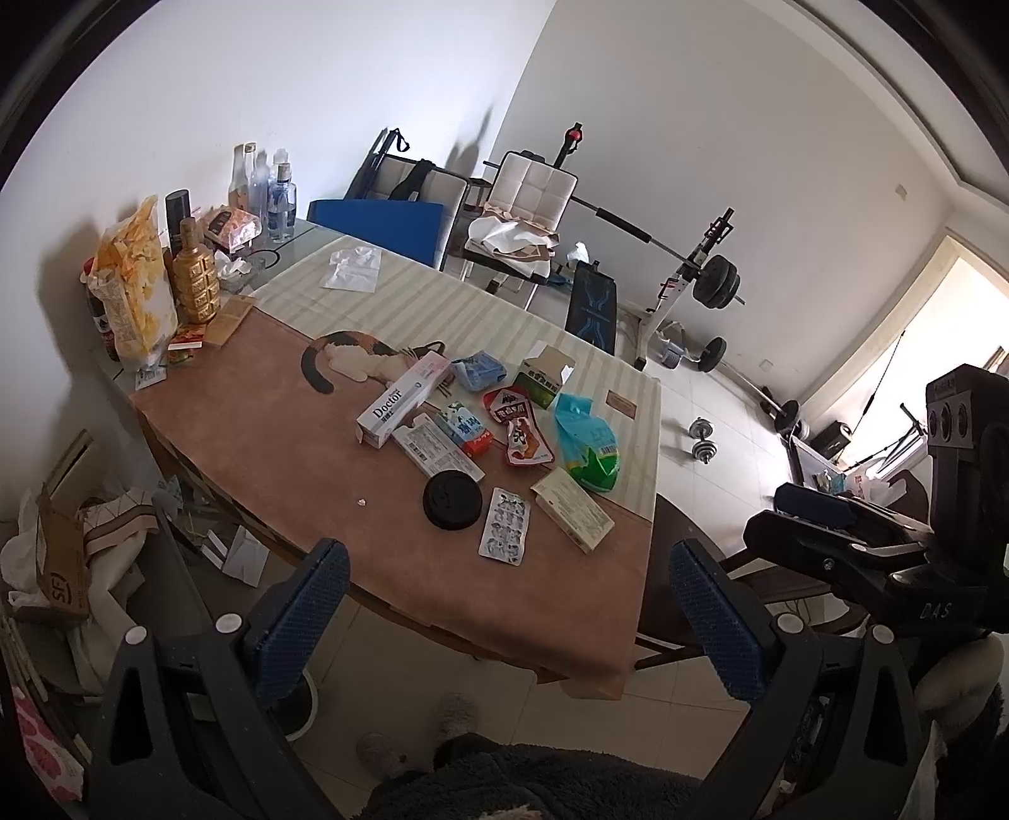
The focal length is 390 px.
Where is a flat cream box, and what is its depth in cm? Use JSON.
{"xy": [572, 508], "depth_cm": 57.6}
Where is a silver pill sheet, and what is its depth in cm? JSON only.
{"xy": [505, 526], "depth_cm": 54.0}
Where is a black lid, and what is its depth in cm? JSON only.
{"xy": [453, 502], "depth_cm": 52.6}
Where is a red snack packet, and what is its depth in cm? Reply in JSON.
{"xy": [521, 425], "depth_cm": 65.1}
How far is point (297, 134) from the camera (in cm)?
71.1
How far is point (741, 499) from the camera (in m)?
2.114
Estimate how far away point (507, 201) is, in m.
1.858
